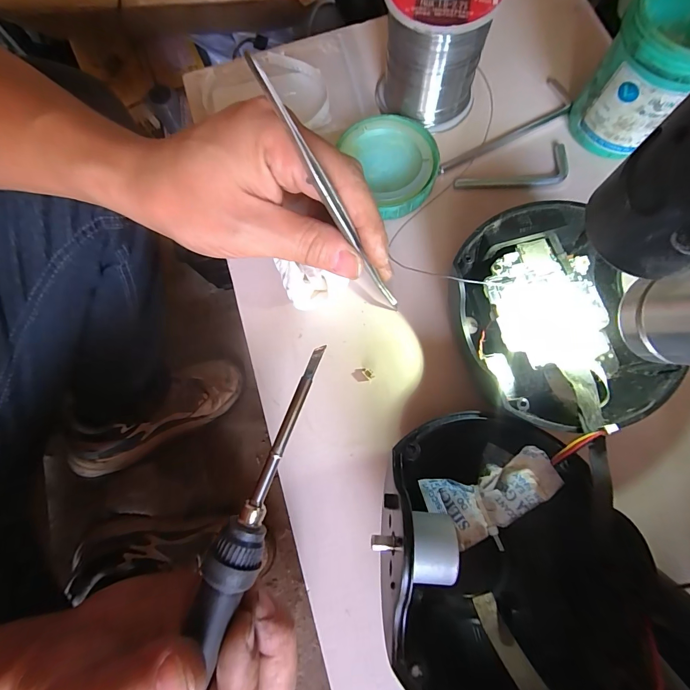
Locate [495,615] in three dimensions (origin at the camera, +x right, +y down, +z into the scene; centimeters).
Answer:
(6.8, 12.2, 16.5)

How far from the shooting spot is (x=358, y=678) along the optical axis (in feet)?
0.587

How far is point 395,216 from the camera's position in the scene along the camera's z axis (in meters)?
0.223

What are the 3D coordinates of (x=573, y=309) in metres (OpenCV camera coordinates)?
(0.114, -0.018, 0.177)

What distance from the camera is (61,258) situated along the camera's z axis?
289mm

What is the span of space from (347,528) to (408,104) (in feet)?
0.847

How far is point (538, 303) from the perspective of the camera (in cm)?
18.0

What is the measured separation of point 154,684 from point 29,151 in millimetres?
245

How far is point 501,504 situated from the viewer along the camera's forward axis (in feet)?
0.510

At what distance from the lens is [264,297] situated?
8.77 inches

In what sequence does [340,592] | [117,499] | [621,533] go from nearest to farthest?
[621,533], [340,592], [117,499]

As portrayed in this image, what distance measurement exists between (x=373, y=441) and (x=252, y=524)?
78 millimetres

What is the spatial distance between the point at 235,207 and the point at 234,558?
0.147m

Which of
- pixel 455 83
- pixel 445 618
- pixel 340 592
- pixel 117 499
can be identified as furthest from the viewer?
pixel 117 499

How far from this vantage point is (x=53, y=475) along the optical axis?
0.657 m

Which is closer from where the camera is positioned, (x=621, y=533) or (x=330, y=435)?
(x=621, y=533)

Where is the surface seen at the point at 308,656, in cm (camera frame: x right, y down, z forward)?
(-5.8, 49.4, 58.7)

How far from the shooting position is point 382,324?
0.214 meters

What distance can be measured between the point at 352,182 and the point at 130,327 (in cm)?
36.1

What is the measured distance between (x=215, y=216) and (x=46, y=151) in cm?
10.5

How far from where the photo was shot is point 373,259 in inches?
7.01

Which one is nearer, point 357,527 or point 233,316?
point 357,527
